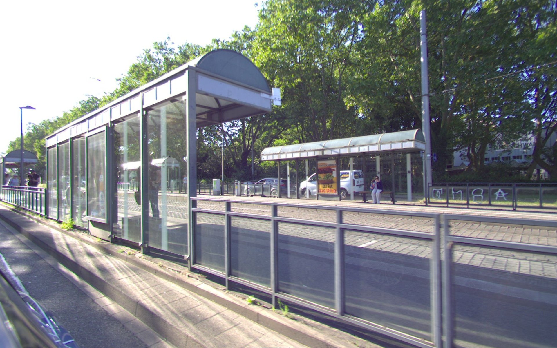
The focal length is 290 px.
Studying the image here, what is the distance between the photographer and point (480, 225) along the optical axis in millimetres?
8768

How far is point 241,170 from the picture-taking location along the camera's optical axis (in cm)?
3885

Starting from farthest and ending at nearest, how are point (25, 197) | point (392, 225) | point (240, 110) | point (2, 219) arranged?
point (25, 197) → point (2, 219) → point (392, 225) → point (240, 110)

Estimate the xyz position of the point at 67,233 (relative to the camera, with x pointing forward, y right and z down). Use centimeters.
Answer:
(678, -484, 138)

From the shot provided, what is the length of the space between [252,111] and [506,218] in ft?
26.8

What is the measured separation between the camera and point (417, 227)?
868 centimetres

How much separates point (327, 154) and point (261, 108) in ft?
30.3

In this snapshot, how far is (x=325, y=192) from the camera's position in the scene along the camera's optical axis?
15.5 m

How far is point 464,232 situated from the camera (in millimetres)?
7811

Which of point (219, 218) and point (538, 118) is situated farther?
point (538, 118)

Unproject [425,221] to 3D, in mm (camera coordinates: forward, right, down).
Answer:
(9622, 5030, 1577)

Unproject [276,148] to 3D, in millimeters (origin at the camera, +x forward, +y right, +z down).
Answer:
(16459, 101, -1361)

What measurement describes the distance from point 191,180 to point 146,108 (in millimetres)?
1821

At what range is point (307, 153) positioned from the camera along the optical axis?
1443 centimetres

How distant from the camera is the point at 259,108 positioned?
17.3 ft

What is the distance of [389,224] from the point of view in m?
9.38

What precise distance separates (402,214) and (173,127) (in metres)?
8.17

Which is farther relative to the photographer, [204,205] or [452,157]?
[452,157]

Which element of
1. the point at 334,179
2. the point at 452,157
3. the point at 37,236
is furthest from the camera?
the point at 452,157

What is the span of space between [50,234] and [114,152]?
331cm

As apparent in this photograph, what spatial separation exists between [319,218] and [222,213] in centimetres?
464

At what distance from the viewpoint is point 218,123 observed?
598 cm

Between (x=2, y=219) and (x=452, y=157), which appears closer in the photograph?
(x=2, y=219)
